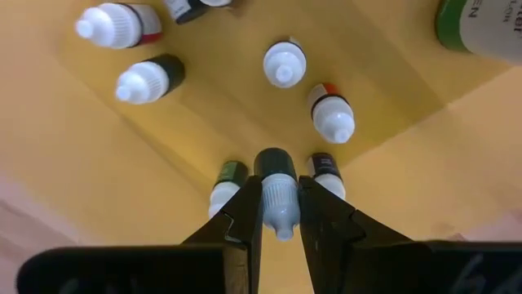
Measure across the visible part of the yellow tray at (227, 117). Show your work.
True size ≈ 20.8 cm
Edge pixels: (97, 94), (463, 94)
Size in the image = 463 - 97 = 366 px
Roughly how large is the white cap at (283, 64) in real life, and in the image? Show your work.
True size ≈ 1.7 cm
Edge pixels: (263, 64), (306, 64)
Size in the image = 306 - 263 = 43 px
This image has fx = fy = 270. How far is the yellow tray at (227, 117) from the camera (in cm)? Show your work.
Distance = focal length * true size / size in the image = 270 * 20.8 / 366 = 15.3 cm
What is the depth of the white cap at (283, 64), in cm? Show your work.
Distance = focal length * true size / size in the image = 270 * 1.7 / 43 = 10.7 cm
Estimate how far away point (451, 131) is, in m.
0.148
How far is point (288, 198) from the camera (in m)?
0.098
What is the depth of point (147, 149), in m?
0.174
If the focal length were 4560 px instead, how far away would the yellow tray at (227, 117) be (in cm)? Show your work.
Distance = focal length * true size / size in the image = 4560 * 20.8 / 366 = 259.1 cm
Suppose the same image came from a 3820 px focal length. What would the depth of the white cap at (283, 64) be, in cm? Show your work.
Distance = focal length * true size / size in the image = 3820 * 1.7 / 43 = 151.0 cm
